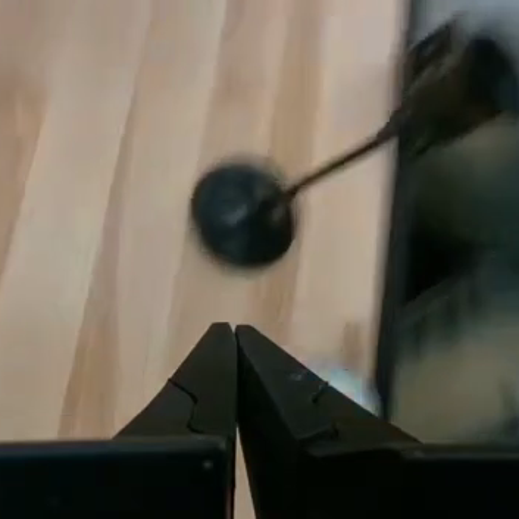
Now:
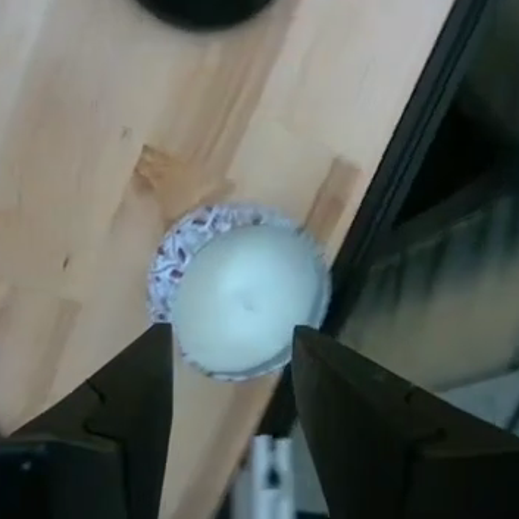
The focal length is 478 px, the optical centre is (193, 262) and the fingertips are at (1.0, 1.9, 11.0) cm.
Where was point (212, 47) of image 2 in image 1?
[261, 281]
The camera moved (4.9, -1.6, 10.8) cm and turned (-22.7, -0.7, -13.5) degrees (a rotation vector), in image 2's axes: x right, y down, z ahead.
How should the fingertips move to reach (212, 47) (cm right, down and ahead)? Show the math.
Same point in image 1: (261, 281)
Lens distortion: small
Corrected for the turn = (261, 281) rotated by (22.7, 0.7, 13.5) degrees = (288, 104)
Shift in x = 288 - 212 = 76 px
Pixels from centre = 288 - 193 = 95 px
Depth = (focal length * move right - pixels from centre * move ahead) / shift = (478 * 4.9 - 95 * 10.8) / 76 = (2342.2 - 1026) / 76 = 1316.2 / 76 = 17.3 cm
Right of the camera = (x - centre x) * depth / focal length = (212 - 193) * 17.3 / 478 = 0.7 cm
Down from the camera = (y - centre y) * depth / focal length = (47 - 262) * 17.3 / 478 = -7.8 cm
From the fingertips = (right, down, depth) - fingertips = (0.7, -7.8, 17.3) - (1.0, 1.9, 11.0) = (-0.3, -9.7, 6.3) cm
Would the fingertips close on that exact spot? no
